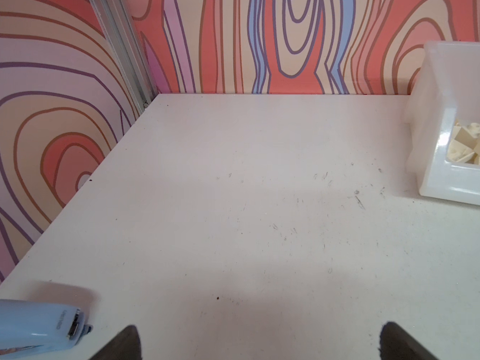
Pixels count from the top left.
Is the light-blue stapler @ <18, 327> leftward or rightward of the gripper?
Left.

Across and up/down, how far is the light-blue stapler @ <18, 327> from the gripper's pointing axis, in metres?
Left by 0.146 metres, then down by 0.041 metres.

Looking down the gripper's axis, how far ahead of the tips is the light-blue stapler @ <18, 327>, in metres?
0.037 metres.

